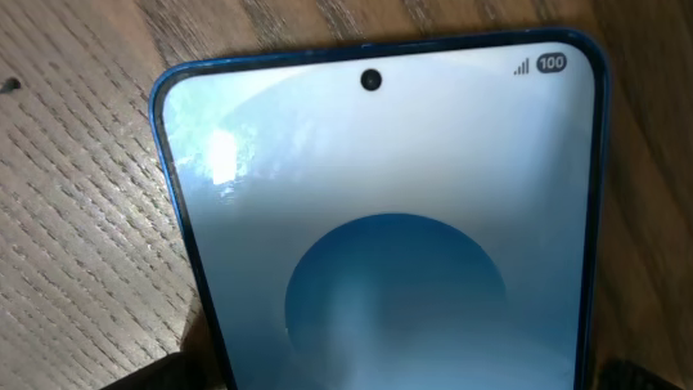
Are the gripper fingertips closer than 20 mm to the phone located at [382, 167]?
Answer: nope
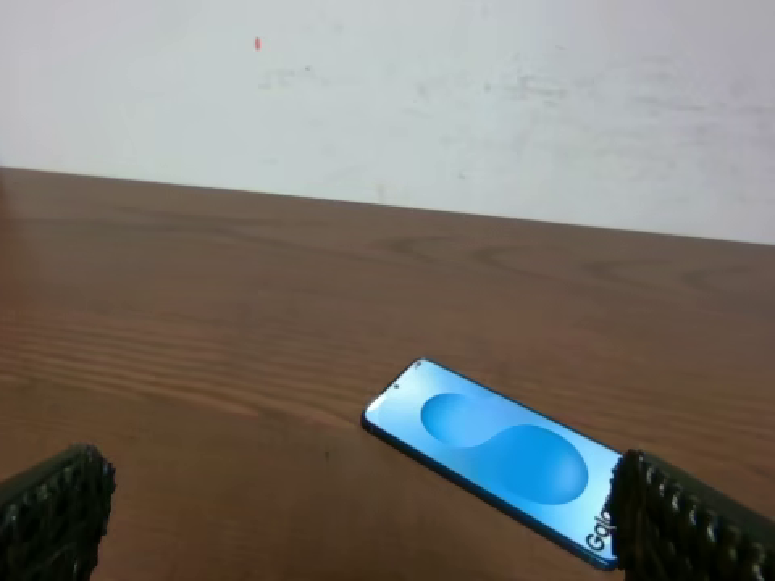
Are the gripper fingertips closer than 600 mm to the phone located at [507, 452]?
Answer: yep
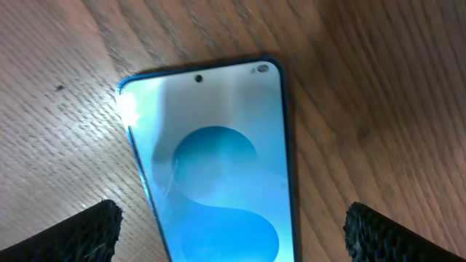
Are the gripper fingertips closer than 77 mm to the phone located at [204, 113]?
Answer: yep
